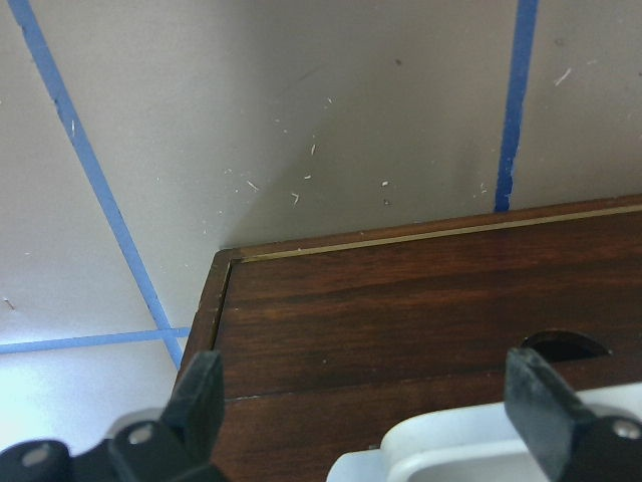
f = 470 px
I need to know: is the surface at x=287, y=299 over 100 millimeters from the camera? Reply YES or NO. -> YES.
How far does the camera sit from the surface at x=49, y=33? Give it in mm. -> 225 millimeters.
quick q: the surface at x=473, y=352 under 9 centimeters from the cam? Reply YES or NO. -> NO.
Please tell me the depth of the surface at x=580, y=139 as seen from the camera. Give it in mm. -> 262 millimeters.
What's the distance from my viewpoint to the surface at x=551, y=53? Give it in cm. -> 23.5 centimeters.
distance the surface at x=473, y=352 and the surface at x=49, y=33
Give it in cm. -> 25.1 centimeters.
